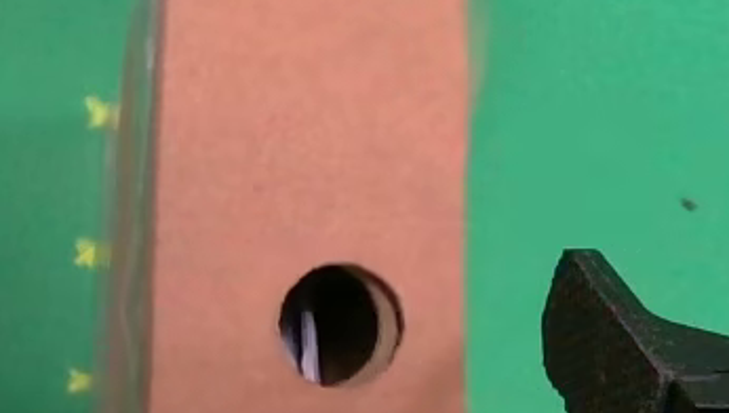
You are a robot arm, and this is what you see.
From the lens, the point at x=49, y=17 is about 391 millimeters away.
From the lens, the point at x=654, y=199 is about 462 millimeters away.
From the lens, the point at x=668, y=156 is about 468 millimeters away.
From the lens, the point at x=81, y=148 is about 386 millimeters away.
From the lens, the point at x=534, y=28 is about 460 millimeters away.
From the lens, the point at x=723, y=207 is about 470 millimeters away.
